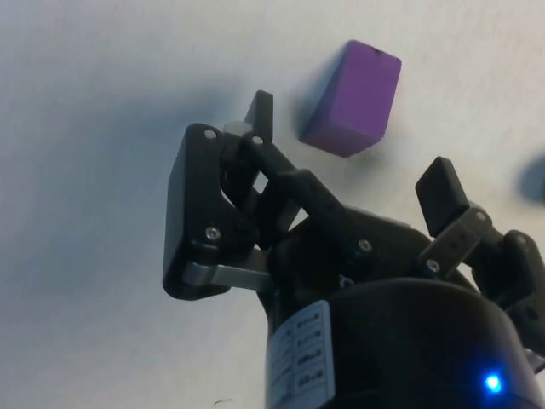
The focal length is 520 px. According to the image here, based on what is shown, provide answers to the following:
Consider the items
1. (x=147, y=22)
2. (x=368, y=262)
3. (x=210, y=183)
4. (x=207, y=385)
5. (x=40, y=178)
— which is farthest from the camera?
(x=207, y=385)

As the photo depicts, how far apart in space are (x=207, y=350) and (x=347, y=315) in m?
0.27

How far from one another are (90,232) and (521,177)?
249mm

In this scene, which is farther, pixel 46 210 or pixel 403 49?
pixel 46 210

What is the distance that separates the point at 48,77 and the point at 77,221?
0.09m

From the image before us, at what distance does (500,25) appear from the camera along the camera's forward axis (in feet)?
0.80

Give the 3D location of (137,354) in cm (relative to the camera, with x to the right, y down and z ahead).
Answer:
(-9.7, 10.0, 37.1)

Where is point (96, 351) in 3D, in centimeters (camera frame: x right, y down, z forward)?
(-12.5, 9.7, 36.8)

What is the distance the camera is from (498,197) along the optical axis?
30.0 cm

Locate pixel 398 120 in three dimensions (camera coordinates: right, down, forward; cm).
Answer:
(6.5, -4.8, 27.0)

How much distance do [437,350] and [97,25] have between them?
20.8cm

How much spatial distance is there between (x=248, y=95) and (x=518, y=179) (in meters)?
0.16

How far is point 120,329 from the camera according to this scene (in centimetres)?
35.5

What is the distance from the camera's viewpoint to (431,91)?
0.26 metres

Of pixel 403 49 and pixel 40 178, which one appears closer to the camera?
pixel 403 49

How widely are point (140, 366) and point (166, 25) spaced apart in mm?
247

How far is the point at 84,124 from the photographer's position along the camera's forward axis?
0.27 metres

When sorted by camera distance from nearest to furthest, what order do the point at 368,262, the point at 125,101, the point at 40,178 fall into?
1. the point at 368,262
2. the point at 125,101
3. the point at 40,178

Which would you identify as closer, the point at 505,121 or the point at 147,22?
the point at 147,22

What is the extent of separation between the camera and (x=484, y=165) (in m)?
0.29

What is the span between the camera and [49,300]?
33.8 centimetres

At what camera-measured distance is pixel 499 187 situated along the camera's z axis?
296 millimetres

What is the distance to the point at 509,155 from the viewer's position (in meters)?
0.28
